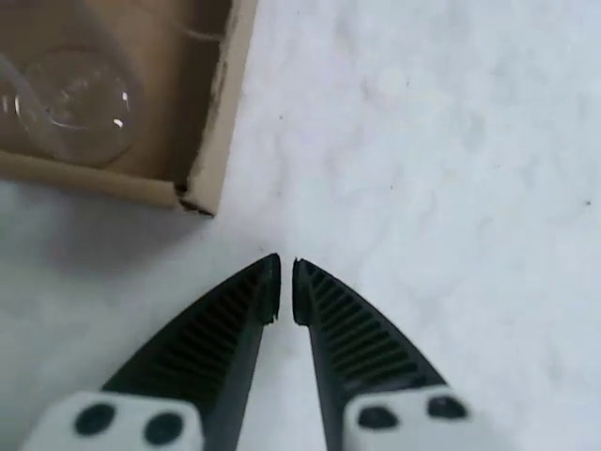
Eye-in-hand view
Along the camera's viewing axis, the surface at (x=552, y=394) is 15cm out.
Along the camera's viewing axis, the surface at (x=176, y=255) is 14cm out.
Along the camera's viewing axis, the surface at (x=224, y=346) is 10cm out.
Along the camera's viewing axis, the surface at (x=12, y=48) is 15cm out.
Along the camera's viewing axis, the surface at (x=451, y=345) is 14cm out.
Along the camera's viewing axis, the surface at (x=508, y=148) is 16cm out.
